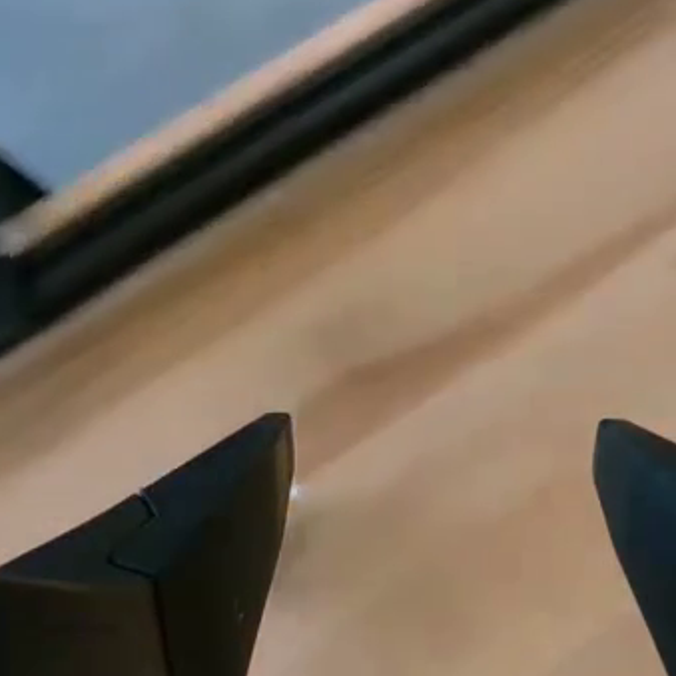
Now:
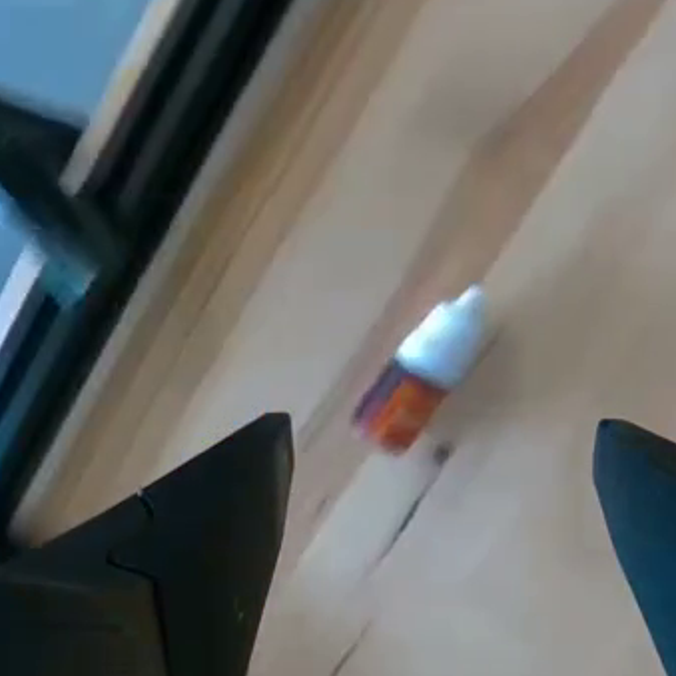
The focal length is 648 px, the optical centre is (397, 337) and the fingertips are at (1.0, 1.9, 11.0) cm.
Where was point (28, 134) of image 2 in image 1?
out of view
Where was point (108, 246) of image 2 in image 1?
[8, 316]
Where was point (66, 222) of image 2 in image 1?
out of view
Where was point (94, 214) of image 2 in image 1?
[10, 283]
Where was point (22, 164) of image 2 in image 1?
out of view
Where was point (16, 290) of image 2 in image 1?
out of view
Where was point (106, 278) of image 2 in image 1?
out of view
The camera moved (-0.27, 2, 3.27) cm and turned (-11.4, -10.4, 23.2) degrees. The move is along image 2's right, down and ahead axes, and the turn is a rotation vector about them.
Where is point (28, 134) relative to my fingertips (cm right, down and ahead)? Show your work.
Same point in image 1: out of view, so can't triangulate
Depth ≈ 20.2 cm
Right of the camera = (x - centre x) × depth / focal length = (28 - 397) × 20.2 / 648 = -11.5 cm
Down from the camera = (y - centre y) × depth / focal length = (134 - 337) × 20.2 / 648 = -6.3 cm
Offset = (right, down, depth) - fingertips = (-11.5, -6.3, 20.2) - (1.0, 1.9, 11.0) = (-12.5, -8.2, 9.2) cm
Would closing now pinch that exact spot? no
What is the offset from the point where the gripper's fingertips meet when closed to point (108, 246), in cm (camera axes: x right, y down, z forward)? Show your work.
Same point in image 1: (8, 316)
Lens distortion: small
With the camera's turn undone = (8, 316) rotated by (11.4, 10.4, -23.2) degrees = (146, 317)
Disparity in y = 317 - 246 = 71 px
Pixels from centre = 317 - 337 = -20 px
Depth = (focal length × move down - pixels from centre × move ahead) / disparity = (648 × 2 - (-20) × 3.27) / 71 = (1296 - (-65.4)) / 71 = 1361.4 / 71 = 19.2 cm
Right of the camera = (x - centre x) × depth / focal length = (108 - 397) × 19.2 / 648 = -8.6 cm
Down from the camera = (y - centre y) × depth / focal length = (246 - 337) × 19.2 / 648 = -2.7 cm
Offset = (right, down, depth) - fingertips = (-8.6, -2.7, 19.2) - (1.0, 1.9, 11.0) = (-9.6, -4.6, 8.2) cm
Would closing now pinch that exact spot? no
